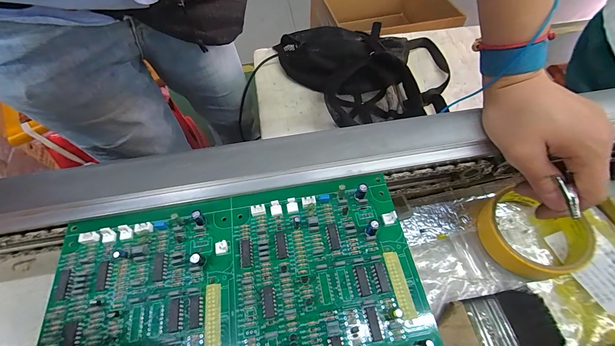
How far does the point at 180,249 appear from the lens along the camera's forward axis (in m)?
0.212

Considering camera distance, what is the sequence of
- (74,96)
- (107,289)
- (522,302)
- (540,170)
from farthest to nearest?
(74,96) → (522,302) → (540,170) → (107,289)

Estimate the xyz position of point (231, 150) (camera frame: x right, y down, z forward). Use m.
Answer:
(-0.063, -0.019, 0.243)

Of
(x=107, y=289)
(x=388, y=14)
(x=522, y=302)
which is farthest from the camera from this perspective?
(x=388, y=14)

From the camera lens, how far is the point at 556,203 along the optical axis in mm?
222

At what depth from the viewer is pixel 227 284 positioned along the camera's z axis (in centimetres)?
19.8

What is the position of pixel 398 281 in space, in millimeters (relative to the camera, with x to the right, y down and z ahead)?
(61, 72, 196)

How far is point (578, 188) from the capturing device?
8.36 inches

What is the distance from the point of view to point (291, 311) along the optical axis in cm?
18.8

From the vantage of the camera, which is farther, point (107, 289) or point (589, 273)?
point (589, 273)

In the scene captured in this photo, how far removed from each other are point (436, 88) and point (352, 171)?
462 mm

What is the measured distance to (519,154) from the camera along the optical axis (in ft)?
0.720

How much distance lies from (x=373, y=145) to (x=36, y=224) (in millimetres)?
267

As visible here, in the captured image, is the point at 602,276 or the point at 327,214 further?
the point at 602,276

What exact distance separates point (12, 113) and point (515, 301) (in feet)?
3.029

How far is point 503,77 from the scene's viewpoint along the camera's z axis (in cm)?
22.5

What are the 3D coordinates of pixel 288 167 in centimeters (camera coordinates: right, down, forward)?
(-1.6, -0.4, 23.7)

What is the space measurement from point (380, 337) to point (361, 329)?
0.012m

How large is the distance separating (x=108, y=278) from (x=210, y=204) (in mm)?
82

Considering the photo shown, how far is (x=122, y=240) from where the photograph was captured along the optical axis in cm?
21.5

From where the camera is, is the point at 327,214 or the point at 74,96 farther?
the point at 74,96

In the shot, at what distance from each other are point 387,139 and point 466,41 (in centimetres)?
62.7

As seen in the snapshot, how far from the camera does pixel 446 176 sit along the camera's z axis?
258mm
